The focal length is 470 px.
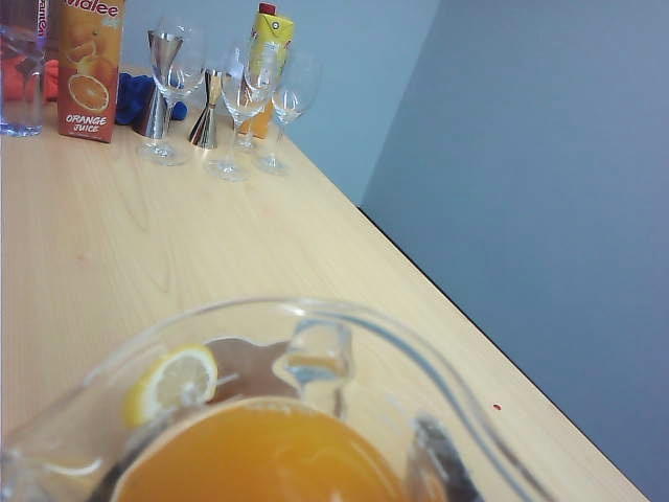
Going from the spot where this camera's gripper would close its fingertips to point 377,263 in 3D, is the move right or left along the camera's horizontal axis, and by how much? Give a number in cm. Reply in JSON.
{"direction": "right", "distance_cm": 6.4}

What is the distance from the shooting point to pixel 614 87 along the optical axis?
1.40 meters

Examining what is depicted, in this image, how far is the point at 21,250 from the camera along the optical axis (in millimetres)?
471

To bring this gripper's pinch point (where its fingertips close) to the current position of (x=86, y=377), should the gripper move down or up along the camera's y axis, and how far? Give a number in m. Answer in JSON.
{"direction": "down", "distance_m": 0.063}

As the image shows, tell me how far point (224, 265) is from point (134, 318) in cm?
13.8

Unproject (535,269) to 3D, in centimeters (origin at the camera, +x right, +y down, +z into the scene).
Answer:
(67.6, 6.9, 165.1)

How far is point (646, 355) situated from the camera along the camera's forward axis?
137.2 cm

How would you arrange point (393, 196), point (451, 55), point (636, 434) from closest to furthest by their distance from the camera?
point (636, 434) < point (451, 55) < point (393, 196)

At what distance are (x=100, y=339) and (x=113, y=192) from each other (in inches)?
10.54

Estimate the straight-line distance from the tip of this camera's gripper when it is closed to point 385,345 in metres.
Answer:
0.45

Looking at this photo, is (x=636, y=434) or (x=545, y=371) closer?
(x=636, y=434)

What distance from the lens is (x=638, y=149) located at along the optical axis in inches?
53.52

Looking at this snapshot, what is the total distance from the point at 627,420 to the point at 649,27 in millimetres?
1129

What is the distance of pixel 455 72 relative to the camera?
1.92 metres

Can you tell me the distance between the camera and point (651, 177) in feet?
4.38

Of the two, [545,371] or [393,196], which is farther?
[393,196]

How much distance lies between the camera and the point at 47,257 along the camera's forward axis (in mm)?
475

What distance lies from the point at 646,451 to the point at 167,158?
4.938 feet

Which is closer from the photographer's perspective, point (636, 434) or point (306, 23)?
point (636, 434)

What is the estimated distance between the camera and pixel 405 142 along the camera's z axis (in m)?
2.19

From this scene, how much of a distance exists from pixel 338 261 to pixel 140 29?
48.13 inches

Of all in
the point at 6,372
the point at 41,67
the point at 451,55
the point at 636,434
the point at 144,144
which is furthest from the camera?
the point at 451,55

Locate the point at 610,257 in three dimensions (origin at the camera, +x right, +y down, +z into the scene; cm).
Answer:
(81.3, 2.5, 143.7)

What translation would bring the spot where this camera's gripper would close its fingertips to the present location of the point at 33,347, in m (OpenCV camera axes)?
(-0.237, 0.042, 0.287)

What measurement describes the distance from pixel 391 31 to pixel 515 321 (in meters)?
1.24

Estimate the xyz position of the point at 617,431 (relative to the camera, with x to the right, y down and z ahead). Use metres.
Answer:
(0.838, 0.551, 1.445)

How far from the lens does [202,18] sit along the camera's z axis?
5.030 feet
